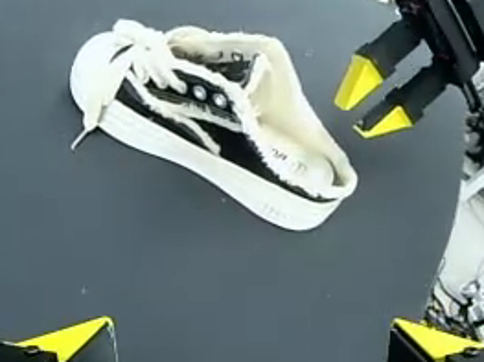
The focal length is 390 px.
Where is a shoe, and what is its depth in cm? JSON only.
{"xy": [199, 98], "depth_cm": 26.0}
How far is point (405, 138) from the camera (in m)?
0.436
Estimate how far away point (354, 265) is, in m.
0.318
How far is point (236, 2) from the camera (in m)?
0.490
